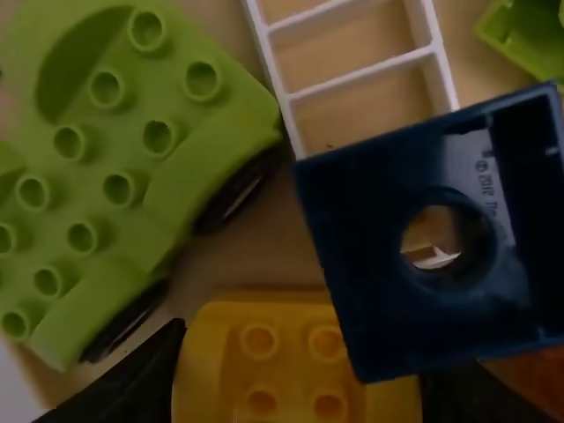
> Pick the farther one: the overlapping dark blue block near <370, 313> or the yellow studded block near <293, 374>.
The yellow studded block
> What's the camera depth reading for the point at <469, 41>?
8.5 cm
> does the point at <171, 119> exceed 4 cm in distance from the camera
Yes
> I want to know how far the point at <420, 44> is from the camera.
8.5 cm
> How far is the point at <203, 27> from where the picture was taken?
9.4 cm
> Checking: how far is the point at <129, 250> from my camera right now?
8.6 cm
